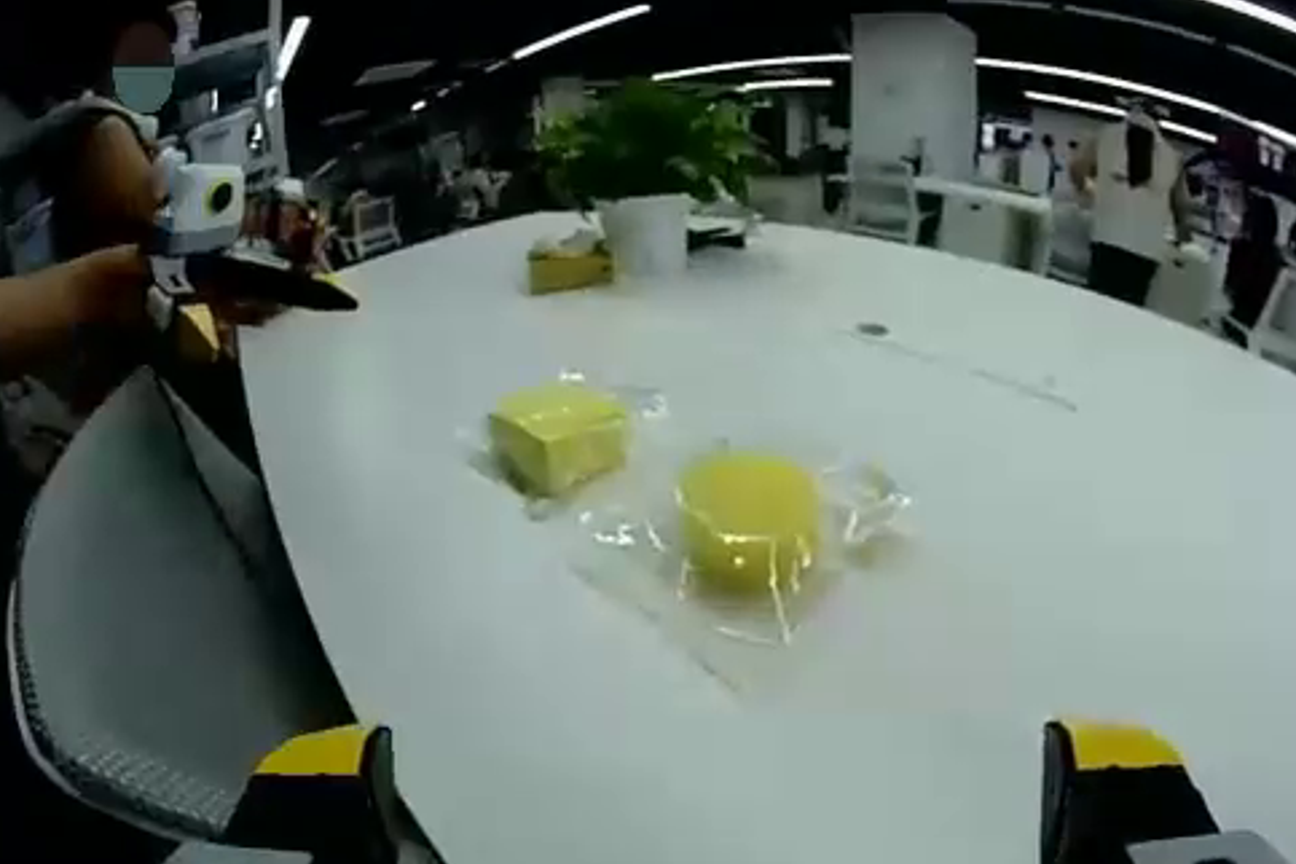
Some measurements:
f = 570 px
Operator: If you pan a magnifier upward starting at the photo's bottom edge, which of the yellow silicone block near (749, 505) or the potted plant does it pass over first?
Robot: the yellow silicone block
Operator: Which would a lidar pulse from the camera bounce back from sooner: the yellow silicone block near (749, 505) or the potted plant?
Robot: the yellow silicone block
